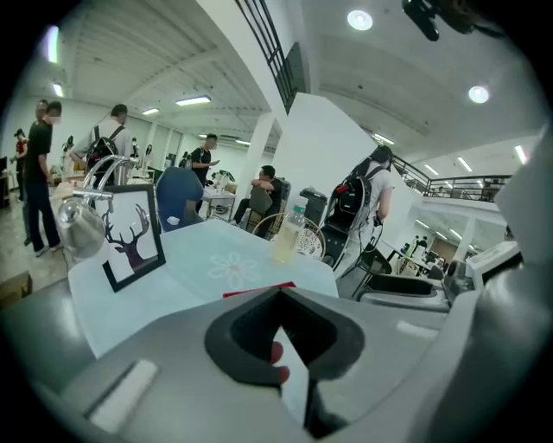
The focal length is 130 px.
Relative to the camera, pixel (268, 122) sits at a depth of 2.2 m.
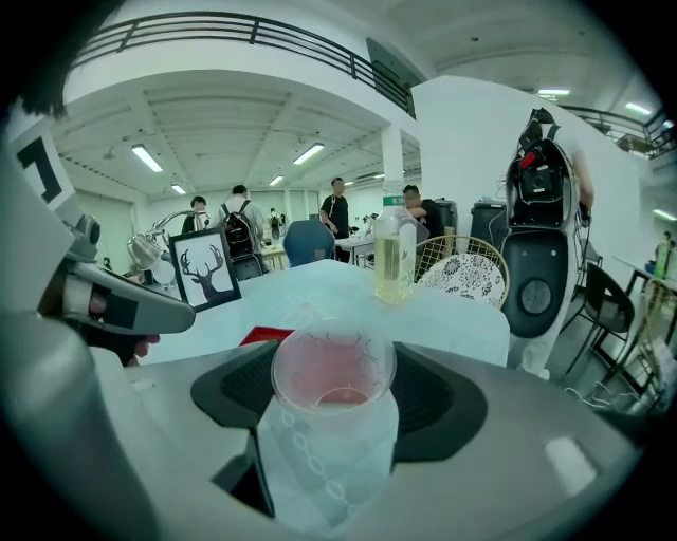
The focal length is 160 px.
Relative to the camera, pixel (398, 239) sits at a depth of 0.3 m.
